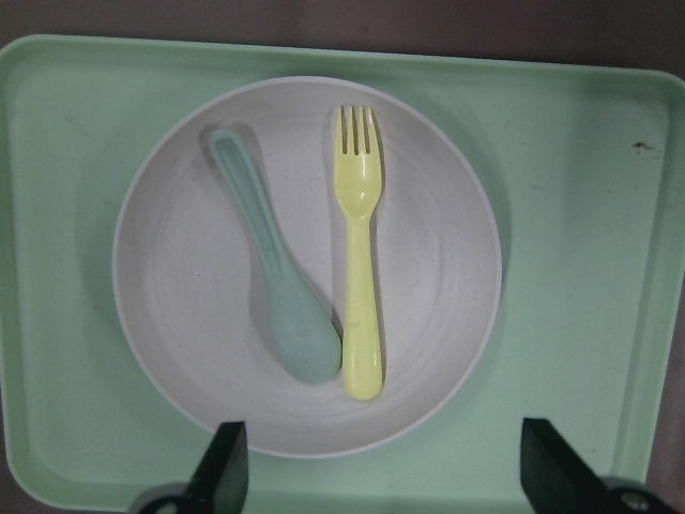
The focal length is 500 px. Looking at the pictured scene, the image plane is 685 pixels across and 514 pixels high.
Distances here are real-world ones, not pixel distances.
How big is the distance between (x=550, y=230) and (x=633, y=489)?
0.189 metres

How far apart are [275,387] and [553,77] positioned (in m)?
0.228

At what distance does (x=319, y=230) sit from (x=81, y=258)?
13.2cm

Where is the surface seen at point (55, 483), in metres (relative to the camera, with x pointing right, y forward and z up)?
(-0.174, 0.297, -0.135)

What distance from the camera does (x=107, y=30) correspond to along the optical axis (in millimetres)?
255

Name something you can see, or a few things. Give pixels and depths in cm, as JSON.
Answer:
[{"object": "fork", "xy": [361, 278], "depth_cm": 26.8}]

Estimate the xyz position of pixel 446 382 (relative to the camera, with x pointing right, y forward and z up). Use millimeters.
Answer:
(56, 271, -68)

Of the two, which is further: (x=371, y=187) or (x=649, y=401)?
(x=649, y=401)

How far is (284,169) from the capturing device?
0.265 meters

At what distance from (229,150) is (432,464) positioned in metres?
0.216

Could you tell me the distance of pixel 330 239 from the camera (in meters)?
0.272

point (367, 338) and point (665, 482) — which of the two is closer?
point (367, 338)

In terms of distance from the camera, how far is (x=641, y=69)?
0.863ft

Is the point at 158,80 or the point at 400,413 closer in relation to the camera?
the point at 158,80

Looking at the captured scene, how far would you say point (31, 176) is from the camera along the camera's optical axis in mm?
265

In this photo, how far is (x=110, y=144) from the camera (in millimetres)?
263

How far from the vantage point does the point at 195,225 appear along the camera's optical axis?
0.882 feet

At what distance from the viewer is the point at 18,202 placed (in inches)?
10.53
